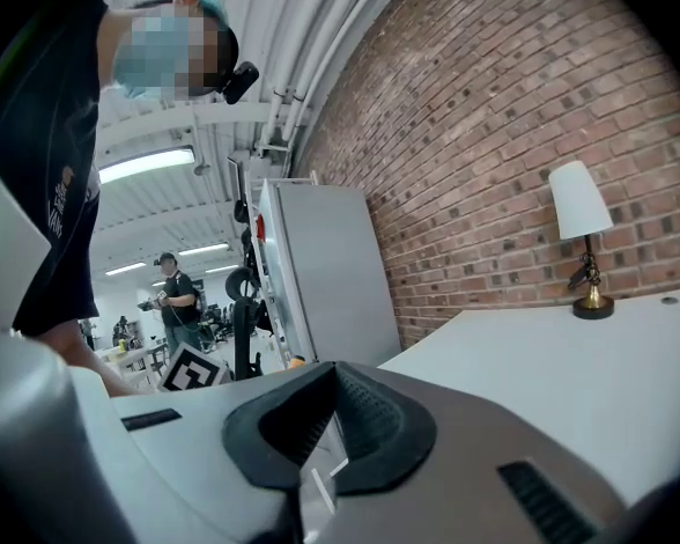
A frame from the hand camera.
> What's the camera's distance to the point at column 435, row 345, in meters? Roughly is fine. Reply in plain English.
The distance from the camera to the point at column 435, row 345 is 0.47 m.
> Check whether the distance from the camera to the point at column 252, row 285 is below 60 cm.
nope
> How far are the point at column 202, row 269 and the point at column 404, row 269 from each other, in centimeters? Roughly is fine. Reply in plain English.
The estimated distance from the point at column 404, row 269 to the point at column 202, row 269 is 442 cm.
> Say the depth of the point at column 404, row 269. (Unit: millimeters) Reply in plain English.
From the lens, the point at column 404, row 269 is about 925 mm away.
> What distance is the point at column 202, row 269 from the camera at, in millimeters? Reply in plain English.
The point at column 202, row 269 has a depth from the camera of 3501 mm.
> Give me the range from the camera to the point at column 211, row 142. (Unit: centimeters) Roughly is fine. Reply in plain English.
The distance between the lens and the point at column 211, row 142 is 149 cm.
